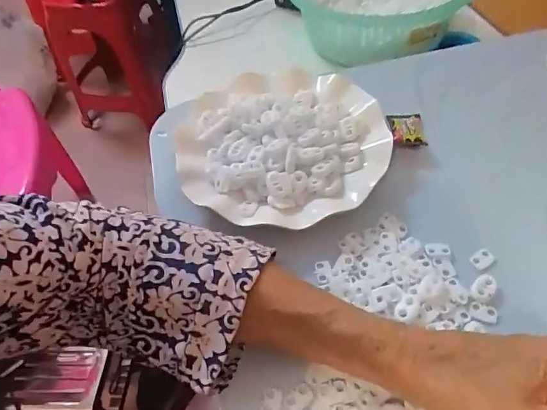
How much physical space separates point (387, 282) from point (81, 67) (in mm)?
2043

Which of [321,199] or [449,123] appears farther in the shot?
[449,123]

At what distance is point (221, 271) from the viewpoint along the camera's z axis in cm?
27.0

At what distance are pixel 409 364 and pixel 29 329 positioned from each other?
218 millimetres

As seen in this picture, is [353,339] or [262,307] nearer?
[353,339]

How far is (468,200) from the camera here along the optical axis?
1.143 feet

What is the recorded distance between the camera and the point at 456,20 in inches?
25.03

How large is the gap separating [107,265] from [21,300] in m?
0.050

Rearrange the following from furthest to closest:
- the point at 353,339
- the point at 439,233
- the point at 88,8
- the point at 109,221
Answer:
the point at 88,8 > the point at 439,233 > the point at 109,221 > the point at 353,339

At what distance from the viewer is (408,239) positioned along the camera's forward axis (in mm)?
331

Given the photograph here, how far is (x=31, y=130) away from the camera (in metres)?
1.184

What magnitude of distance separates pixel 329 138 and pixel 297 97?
65 millimetres

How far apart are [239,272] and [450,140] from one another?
23.9 centimetres

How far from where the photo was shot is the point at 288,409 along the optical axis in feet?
0.873

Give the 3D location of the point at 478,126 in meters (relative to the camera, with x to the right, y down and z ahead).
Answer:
(0.190, -0.073, 0.394)

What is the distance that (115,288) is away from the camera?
280 mm

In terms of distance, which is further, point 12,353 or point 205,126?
point 205,126

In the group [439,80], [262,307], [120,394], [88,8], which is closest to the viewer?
[262,307]

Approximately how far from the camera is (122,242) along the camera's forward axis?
28.1cm

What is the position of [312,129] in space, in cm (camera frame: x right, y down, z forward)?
(3.4, -6.7, 38.0)

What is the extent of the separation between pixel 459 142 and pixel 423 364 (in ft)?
0.773

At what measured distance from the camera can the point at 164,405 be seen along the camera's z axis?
94.9cm

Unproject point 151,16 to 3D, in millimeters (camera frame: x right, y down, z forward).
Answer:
(-655, -1013, 2323)
